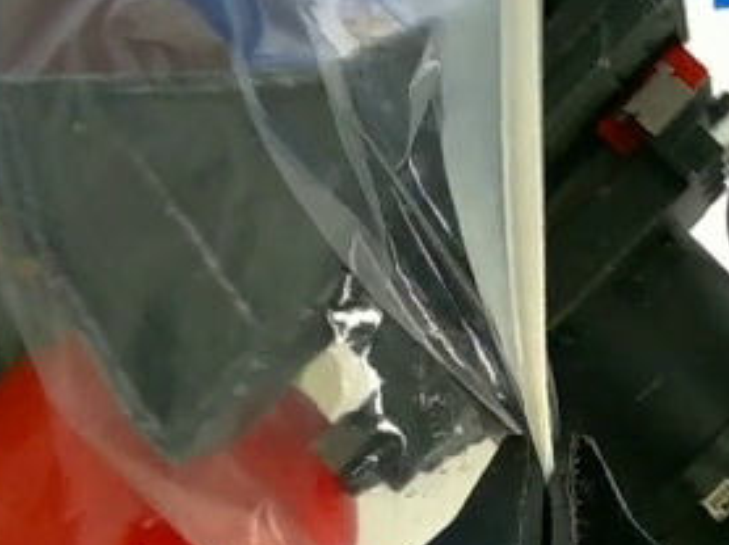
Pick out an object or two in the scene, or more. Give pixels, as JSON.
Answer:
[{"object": "tomato", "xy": [59, 517]}]

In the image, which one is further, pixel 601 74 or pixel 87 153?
pixel 87 153

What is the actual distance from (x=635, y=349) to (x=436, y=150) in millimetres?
55

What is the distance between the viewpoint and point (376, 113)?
15.3 centimetres

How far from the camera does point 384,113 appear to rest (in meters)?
0.152

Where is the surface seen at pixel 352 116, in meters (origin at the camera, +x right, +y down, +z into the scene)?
(-0.001, -0.023, 0.156)

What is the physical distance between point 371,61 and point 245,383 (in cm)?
5.3

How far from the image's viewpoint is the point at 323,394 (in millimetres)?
167

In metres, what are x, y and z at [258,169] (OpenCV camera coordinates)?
(-0.016, -0.016, 0.164)

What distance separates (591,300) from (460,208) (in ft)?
0.137

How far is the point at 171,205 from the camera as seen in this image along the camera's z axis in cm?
17.0

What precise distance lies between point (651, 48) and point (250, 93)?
0.207 feet

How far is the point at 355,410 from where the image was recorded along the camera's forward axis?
168mm

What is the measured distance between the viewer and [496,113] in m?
0.139

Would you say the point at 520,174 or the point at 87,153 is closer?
the point at 520,174

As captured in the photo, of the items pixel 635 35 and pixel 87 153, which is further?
pixel 87 153

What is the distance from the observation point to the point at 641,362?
0.173 meters

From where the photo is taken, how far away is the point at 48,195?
179 millimetres
